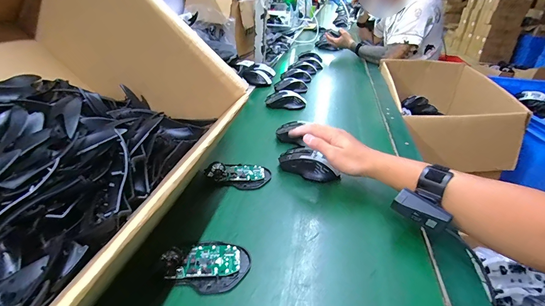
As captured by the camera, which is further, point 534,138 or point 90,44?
point 534,138

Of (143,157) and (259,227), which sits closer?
(143,157)

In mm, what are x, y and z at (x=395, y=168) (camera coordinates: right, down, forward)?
(190, 24, 456)

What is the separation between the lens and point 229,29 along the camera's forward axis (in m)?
0.962

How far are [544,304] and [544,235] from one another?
318 mm

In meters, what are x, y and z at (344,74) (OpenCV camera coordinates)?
(0.331, -0.361, 1.359)

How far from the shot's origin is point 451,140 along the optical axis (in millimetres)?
828

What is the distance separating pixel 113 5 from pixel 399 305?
0.646 metres

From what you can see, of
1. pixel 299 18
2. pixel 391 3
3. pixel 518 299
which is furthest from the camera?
pixel 299 18

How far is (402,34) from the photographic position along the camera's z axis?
49.76 inches

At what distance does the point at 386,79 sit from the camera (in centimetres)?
109.6

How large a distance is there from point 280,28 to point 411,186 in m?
1.584

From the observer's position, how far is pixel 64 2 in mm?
494

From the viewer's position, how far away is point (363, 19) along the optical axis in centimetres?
154.2

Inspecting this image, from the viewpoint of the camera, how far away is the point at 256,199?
1.596 feet

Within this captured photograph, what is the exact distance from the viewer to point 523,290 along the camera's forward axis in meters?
0.570

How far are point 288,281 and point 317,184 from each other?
20.8cm

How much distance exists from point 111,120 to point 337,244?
365mm

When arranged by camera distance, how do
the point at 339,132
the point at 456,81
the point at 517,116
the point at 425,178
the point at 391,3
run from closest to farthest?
the point at 425,178 → the point at 339,132 → the point at 517,116 → the point at 456,81 → the point at 391,3

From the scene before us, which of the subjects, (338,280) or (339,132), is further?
(339,132)

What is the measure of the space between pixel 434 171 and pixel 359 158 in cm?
10.8

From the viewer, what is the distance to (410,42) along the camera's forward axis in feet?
4.199

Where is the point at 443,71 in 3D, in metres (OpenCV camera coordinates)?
(0.710, -0.340, 1.221)
